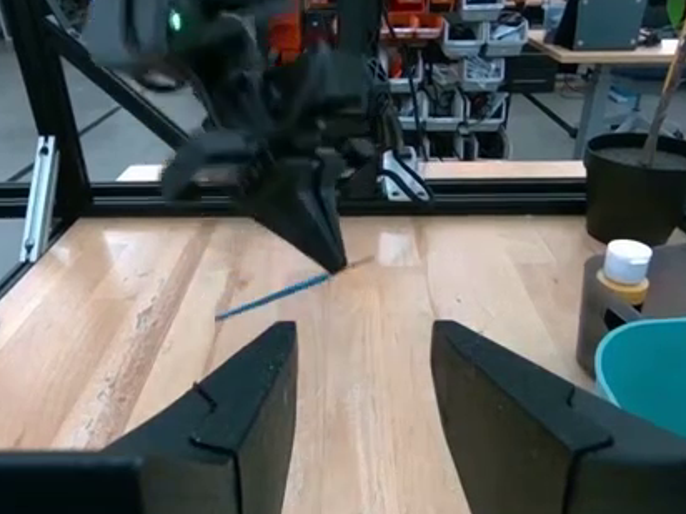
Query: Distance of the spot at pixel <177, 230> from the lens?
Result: 62.3 cm
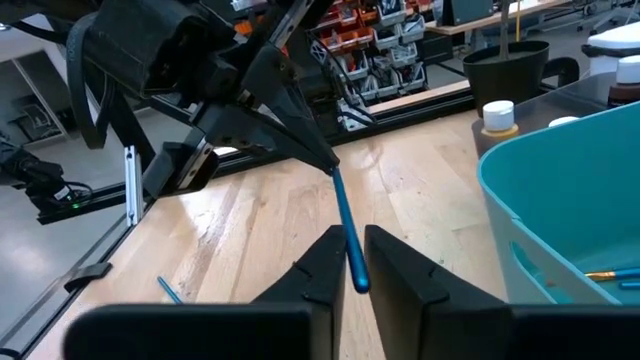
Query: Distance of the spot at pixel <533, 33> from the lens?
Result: 345.2 cm
